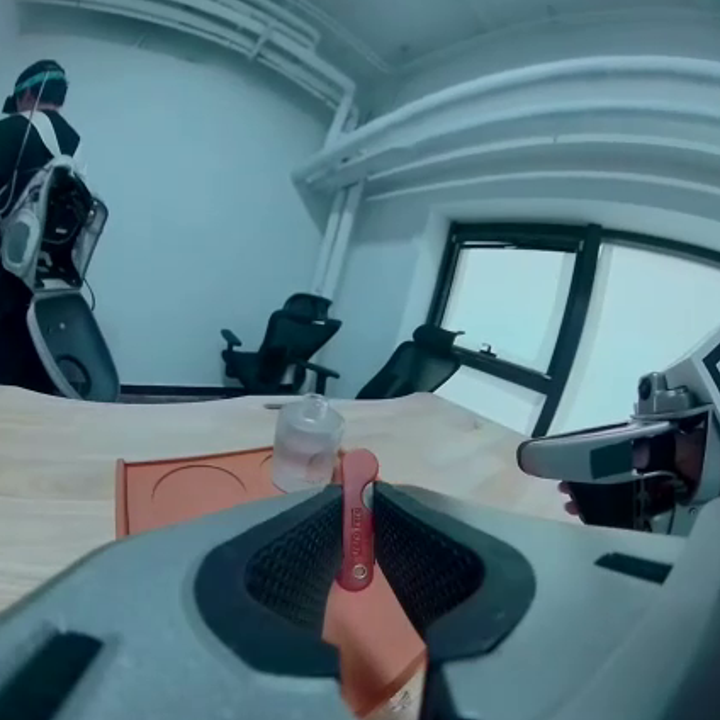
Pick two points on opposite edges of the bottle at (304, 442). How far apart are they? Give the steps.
Physical span ≈ 5.8 cm
Opposite edges: (276, 439), (338, 447)
Span in pixels = √((338 − 276)² + (447 − 439)²) = 63 px
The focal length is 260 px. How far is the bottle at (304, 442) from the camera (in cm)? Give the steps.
Distance from the camera = focal length × physical span / span in pixels = 260 × 5.8 / 63 = 23.9 cm
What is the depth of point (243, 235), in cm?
180.3
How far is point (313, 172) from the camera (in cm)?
174.2
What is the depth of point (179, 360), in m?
1.775
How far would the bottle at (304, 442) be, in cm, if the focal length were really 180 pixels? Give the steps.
Distance from the camera = focal length × physical span / span in pixels = 180 × 5.8 / 63 = 16.6 cm
